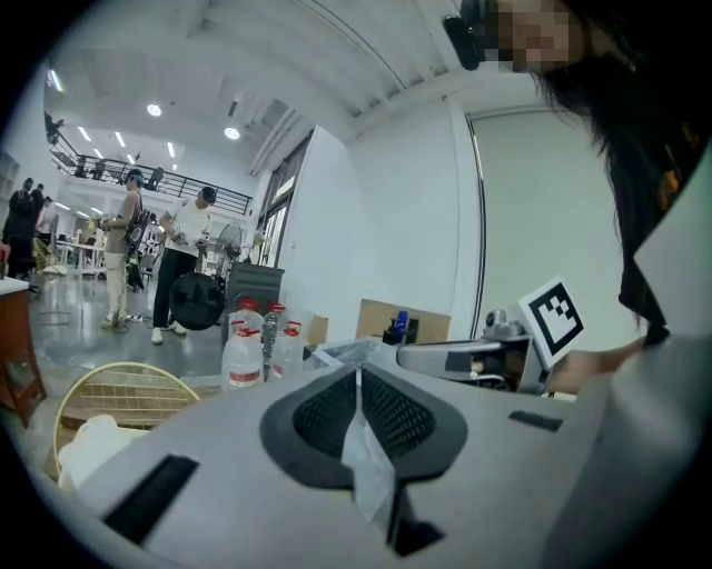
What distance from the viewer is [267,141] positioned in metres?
3.771

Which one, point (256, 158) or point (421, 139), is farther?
point (256, 158)

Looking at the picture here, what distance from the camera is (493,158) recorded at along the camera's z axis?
0.777 metres

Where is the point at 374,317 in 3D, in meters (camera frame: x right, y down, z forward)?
(0.113, 0.224, 1.080)

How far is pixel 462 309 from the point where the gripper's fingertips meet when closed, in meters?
0.805

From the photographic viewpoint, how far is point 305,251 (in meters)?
1.869

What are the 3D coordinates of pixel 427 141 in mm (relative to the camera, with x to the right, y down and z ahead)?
(518, -1040, 960)

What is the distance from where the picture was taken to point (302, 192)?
2.225 meters

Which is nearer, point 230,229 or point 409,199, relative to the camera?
point 409,199

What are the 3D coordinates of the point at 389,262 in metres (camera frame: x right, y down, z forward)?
(0.216, -0.133, 1.084)

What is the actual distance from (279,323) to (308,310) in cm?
36.6

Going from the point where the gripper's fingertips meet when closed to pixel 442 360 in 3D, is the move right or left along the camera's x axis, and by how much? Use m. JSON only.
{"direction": "right", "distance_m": 0.072}

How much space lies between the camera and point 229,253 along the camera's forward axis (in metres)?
1.992

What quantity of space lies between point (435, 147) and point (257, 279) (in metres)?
1.767

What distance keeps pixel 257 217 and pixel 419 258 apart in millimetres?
5768

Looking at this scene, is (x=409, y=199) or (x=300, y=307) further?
(x=300, y=307)

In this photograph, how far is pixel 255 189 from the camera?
5202 mm

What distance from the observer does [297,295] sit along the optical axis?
1.863 meters

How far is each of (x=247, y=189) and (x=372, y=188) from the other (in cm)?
612.7

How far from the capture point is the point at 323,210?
1.740 meters

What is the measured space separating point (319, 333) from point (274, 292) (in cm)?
58.2

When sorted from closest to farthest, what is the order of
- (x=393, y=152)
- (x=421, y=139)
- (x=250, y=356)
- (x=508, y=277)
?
(x=508, y=277), (x=250, y=356), (x=421, y=139), (x=393, y=152)

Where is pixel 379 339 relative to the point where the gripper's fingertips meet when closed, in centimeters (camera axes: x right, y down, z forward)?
(12.2, 26.8, 81.1)

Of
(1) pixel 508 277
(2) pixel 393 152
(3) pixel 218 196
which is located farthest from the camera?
(3) pixel 218 196

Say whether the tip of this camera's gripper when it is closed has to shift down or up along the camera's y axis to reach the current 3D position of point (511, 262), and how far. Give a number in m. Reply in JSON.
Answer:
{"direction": "up", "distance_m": 0.163}

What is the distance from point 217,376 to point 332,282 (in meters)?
1.168

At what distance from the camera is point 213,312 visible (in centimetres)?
111.5
